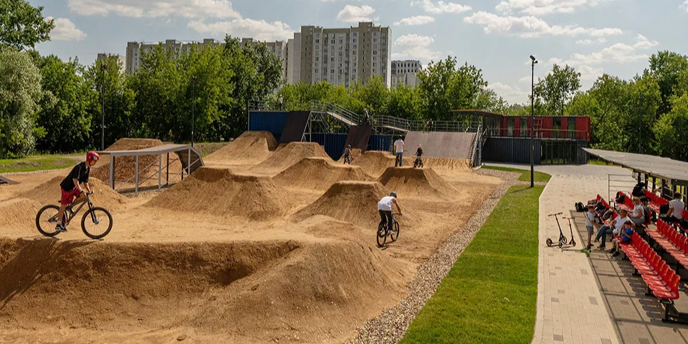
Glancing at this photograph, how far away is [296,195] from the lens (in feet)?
107

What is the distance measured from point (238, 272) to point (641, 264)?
417 inches

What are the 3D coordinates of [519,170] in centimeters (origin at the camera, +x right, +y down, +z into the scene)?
(1541, -11, 4942)

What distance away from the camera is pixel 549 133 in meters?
58.7

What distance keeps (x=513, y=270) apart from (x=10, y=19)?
55789mm

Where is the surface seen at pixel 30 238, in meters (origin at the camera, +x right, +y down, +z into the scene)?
(-8.07, 1.70, 13.28)

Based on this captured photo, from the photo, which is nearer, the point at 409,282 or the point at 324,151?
the point at 409,282

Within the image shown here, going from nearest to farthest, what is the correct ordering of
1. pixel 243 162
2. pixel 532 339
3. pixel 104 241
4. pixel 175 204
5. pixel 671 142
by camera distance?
1. pixel 532 339
2. pixel 104 241
3. pixel 175 204
4. pixel 243 162
5. pixel 671 142

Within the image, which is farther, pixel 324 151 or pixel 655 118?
pixel 655 118

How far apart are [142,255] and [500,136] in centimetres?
5256

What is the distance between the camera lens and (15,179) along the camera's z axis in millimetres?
35147

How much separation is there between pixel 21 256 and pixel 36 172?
33.3 metres

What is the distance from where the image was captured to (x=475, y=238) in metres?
20.9

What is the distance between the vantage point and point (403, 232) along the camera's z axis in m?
22.4

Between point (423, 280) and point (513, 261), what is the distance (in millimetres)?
3577

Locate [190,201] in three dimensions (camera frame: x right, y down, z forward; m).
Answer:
(-7.52, 1.44, 25.85)

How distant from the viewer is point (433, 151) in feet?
177

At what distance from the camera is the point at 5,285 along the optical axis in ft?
40.7

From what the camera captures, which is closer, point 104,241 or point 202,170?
point 104,241

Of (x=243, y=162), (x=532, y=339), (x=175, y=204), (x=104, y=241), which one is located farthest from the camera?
(x=243, y=162)

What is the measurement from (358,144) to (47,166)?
29.7m

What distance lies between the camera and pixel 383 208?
19108mm

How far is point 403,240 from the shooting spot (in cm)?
2103
